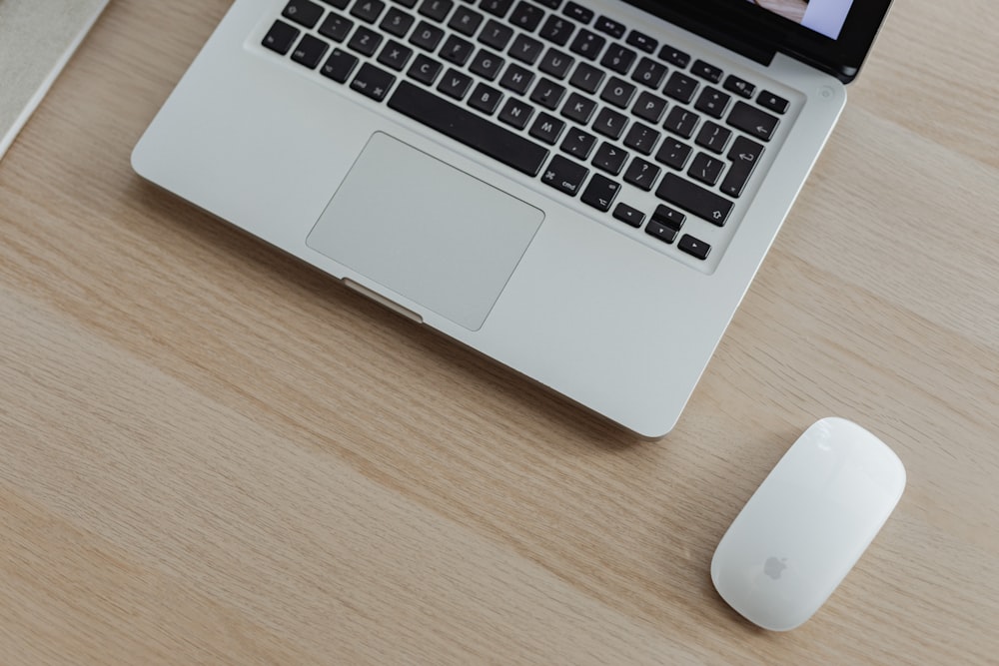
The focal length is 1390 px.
Q: Does a 3 cm opening suffice to grasp the magic mouse located at [807, 524] across its width? Reply YES or NO.
A: NO
Q: Find the depth of the magic mouse located at [807, 524]. I need it in cm. No need to be exact. Tell me briefly.
A: The depth is 69 cm.
Q: The magic mouse located at [807, 524] or the shift key located at [694, 199]: which one's larger? Tell me briefly.
A: The bigger one is the magic mouse.
Q: In the real world, how long is the black key located at [469, 129], in cm? No need to be exact. Tell me briefly.
A: 9 cm or so.
